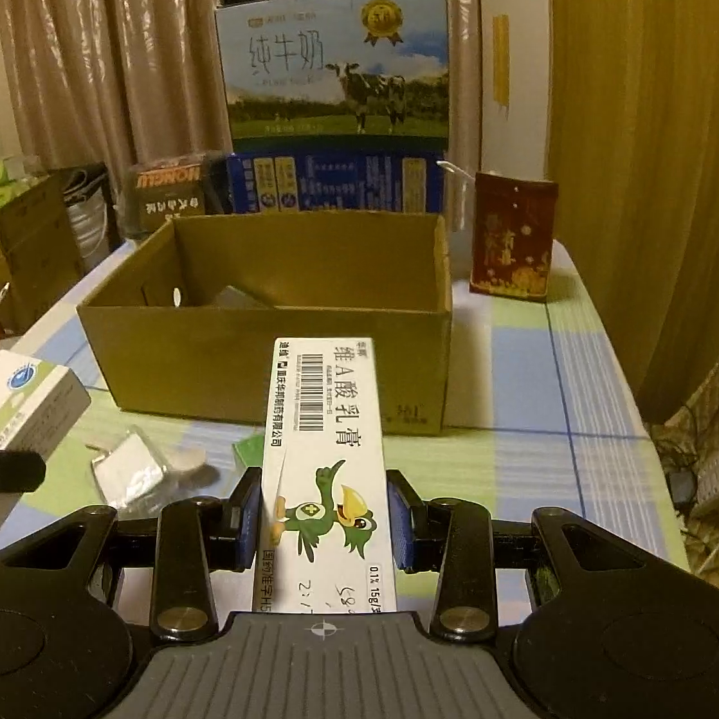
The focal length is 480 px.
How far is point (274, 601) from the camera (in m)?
0.104
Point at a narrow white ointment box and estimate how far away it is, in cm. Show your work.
Location: (324, 460)
Opposite edges: (261, 476), (386, 474)
Span in pixels = √((386 − 261)² + (476 − 474)²) = 125 px
Physical span ≈ 3.4 cm
Depth = focal length × physical span ÷ span in pixels = 480 × 3.4 ÷ 125 = 13.1 cm
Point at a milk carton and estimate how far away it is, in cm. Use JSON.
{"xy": [337, 69], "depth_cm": 47.1}
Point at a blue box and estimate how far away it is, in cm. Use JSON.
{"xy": [329, 180], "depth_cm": 56.6}
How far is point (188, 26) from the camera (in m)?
1.257
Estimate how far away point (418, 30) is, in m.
0.420
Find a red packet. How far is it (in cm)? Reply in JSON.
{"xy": [515, 235], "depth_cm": 52.4}
